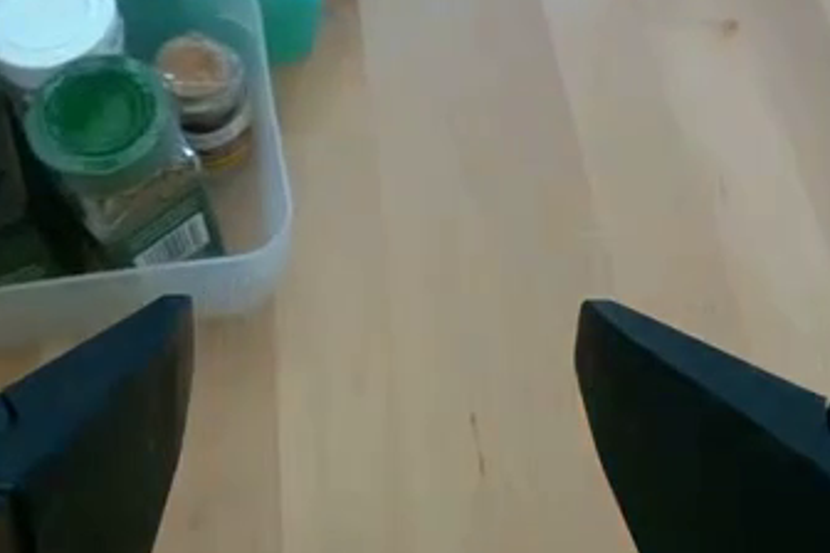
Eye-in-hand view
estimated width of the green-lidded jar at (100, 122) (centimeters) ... 3.7
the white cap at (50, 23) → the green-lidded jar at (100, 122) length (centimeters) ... 4.4
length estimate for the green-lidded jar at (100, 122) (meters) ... 0.075
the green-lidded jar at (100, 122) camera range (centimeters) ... 23.9
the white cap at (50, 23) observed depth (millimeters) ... 258
